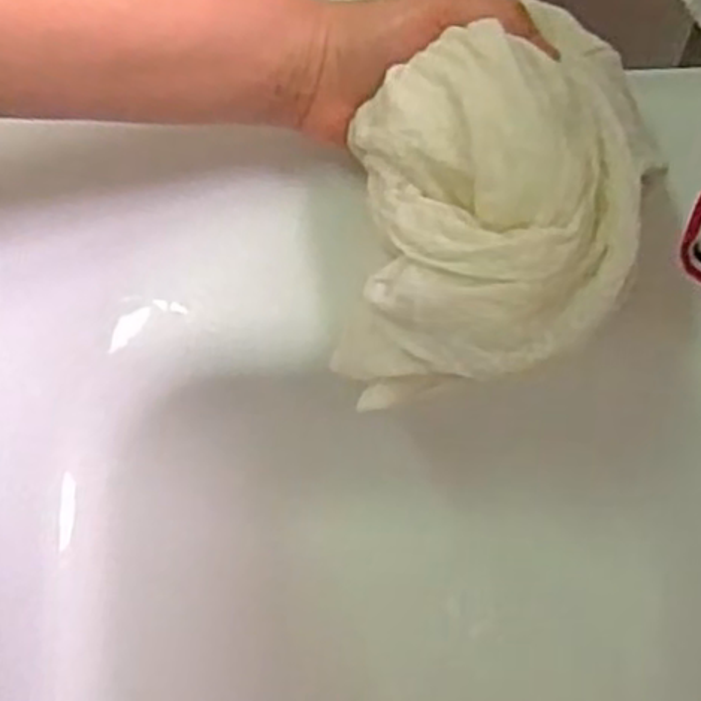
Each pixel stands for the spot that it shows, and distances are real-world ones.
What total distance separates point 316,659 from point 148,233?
233 mm

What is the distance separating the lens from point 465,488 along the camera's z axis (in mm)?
510

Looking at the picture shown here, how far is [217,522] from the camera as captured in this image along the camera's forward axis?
20.35 inches

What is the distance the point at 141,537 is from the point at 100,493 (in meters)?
0.032

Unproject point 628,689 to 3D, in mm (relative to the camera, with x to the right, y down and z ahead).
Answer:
(142, 173, 496)

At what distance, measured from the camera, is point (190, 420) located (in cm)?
49.8

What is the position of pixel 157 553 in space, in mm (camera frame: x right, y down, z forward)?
(-96, 103, 517)

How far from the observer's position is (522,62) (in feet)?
1.232

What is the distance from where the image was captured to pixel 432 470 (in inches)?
20.06

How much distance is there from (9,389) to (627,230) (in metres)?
0.299

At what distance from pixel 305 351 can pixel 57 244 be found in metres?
0.128

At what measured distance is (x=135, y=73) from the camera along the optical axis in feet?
1.331

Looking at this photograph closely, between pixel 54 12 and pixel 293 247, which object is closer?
pixel 54 12

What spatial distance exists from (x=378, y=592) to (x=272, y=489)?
7.8 cm

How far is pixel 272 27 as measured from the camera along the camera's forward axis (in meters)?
0.423

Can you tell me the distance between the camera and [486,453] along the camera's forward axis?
50.6 centimetres

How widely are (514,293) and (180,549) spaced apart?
24.5cm

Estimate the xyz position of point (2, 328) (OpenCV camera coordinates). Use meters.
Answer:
(-0.163, -0.010, 0.498)

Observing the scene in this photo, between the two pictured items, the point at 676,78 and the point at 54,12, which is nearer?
the point at 54,12

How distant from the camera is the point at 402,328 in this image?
0.402 metres

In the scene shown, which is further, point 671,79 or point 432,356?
point 671,79
